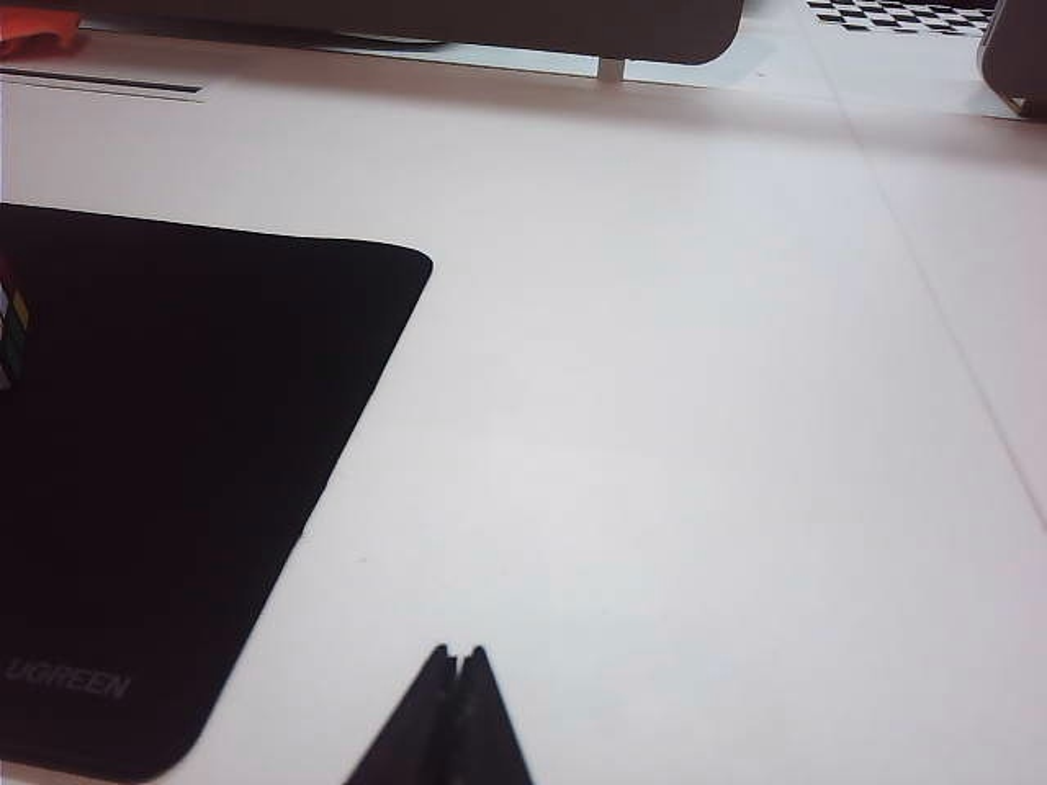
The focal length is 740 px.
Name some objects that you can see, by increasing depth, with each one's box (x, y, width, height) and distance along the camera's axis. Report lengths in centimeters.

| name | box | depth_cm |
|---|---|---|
| black mouse pad | [0, 204, 432, 576] | 30.2 |
| rubik's cube | [0, 255, 29, 136] | 32.7 |

